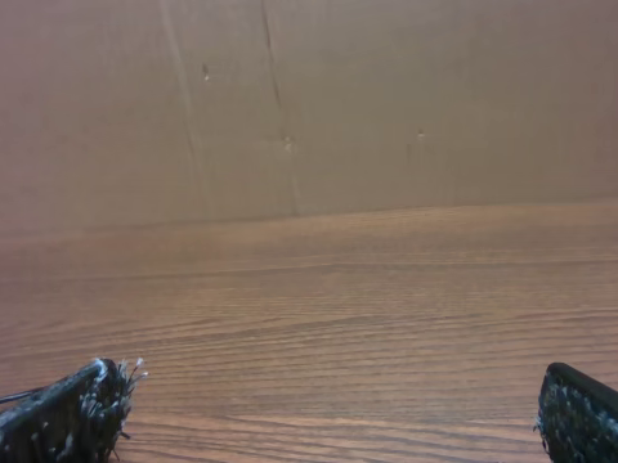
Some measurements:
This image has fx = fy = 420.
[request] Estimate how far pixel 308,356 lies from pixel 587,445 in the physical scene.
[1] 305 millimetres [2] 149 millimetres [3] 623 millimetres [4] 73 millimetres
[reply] [1]
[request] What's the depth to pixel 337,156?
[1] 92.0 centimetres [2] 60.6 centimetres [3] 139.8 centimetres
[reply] [2]
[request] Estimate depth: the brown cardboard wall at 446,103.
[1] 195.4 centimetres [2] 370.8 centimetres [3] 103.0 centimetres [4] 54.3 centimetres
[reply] [4]
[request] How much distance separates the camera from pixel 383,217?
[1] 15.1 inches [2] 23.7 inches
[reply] [2]
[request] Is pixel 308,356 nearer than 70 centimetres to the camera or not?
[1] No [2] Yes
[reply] [2]
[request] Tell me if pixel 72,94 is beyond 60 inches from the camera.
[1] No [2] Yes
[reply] [1]
